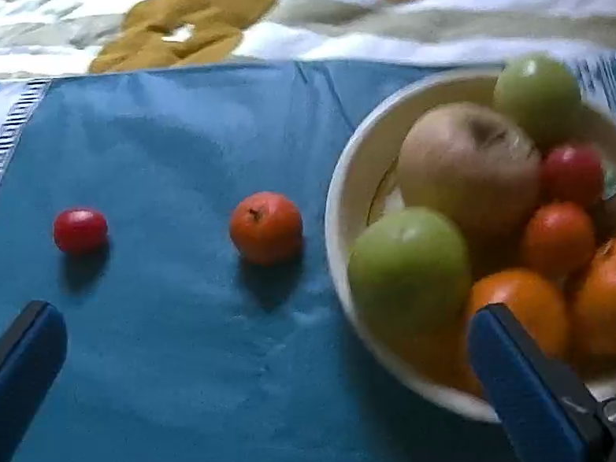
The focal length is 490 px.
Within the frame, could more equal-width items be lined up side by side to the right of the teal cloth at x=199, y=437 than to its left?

Yes.

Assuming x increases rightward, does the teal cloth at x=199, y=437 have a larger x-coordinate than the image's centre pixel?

No.

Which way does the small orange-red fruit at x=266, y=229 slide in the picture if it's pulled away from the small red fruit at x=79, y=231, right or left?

Right.

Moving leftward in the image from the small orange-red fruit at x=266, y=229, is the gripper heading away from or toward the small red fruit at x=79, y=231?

Toward.

